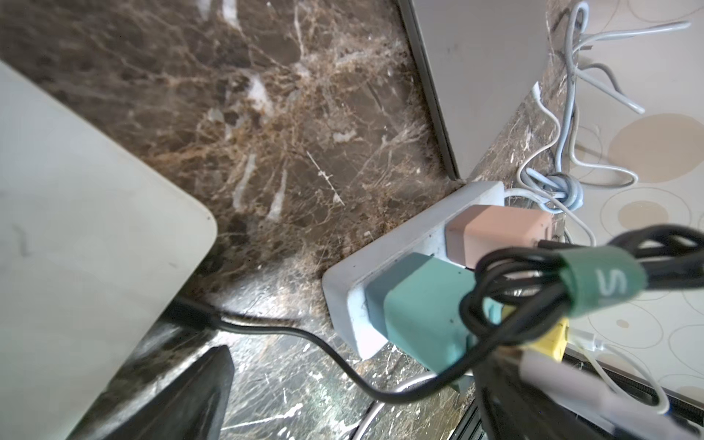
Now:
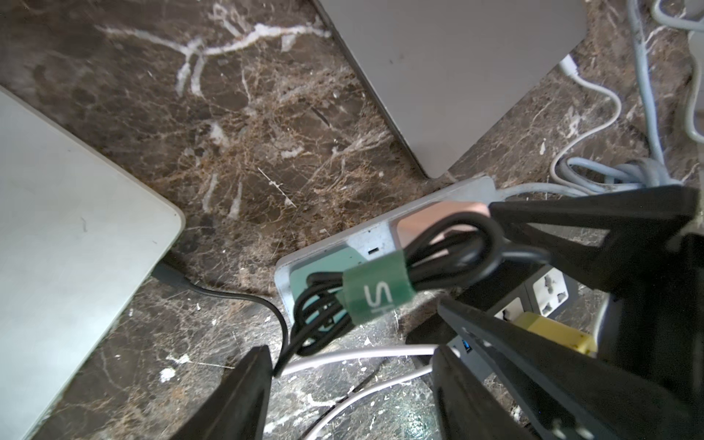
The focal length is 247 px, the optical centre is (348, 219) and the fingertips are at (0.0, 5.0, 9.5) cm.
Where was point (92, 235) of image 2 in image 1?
[47, 259]
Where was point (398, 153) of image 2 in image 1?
[432, 149]
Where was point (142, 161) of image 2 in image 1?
[132, 119]
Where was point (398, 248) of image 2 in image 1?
[448, 252]
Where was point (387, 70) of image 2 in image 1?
[445, 58]
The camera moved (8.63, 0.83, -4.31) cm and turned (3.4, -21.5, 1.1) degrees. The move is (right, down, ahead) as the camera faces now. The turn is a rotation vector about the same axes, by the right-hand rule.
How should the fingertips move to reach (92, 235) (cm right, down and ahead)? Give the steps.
Match in image 1: (47, 259)
Lens distortion: small
Corrected for the turn = (47, 259) rotated by (-3.4, 21.5, -1.1) degrees = (209, 265)
Parallax in x = 209 - 92 = 117 px
Pixels from centre = 209 - 348 = -139 px
Depth = (focal length * move right - pixels from centre * move ahead) / parallax = (247 * 8.63 - (-139) * (-4.31)) / 117 = (2131.61 - 599.09) / 117 = 1532.52 / 117 = 13.1 cm
Right of the camera = (x - centre x) * depth / focal length = (92 - 348) * 13.1 / 247 = -13.6 cm
Down from the camera = (y - centre y) * depth / focal length = (235 - 219) * 13.1 / 247 = 0.8 cm
Offset = (right, down, depth) - fingertips = (-13.6, 0.8, 13.1) - (0.0, 5.0, 9.5) = (-13.6, -4.2, 3.6) cm
If I closed now, would that point be between the fingertips? no
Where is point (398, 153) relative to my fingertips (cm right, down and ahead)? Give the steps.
Match in image 1: (432, 149)
Lens distortion: small
Corrected for the turn = (432, 149) rotated by (-3.4, 21.5, -1.1) degrees = (553, 147)
Parallax in x = 553 - 398 = 155 px
Pixels from centre = 553 - 348 = 205 px
Depth = (focal length * move right - pixels from centre * move ahead) / parallax = (247 * 8.63 - 205 * (-4.31)) / 155 = (2131.61 - (-883.55)) / 155 = 3015.16 / 155 = 19.5 cm
Right of the camera ~ 3.9 cm
Down from the camera ~ -4.9 cm
Offset = (right, down, depth) - fingertips = (3.9, -4.9, 19.5) - (0.0, 5.0, 9.5) = (3.9, -9.9, 10.0) cm
If I closed now, would that point be between the fingertips? no
